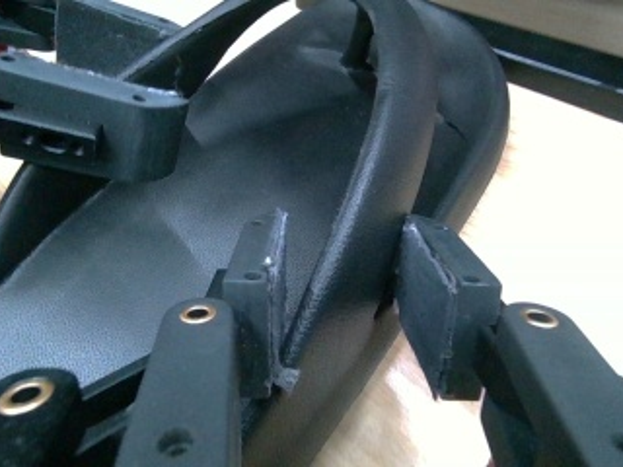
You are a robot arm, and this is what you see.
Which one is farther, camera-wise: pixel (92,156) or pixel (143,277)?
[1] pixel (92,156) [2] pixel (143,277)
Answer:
2
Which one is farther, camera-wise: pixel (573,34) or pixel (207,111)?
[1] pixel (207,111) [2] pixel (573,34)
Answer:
2
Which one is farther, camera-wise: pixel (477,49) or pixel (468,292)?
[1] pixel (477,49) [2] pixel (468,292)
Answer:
1
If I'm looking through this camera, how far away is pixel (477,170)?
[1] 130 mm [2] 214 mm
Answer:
1
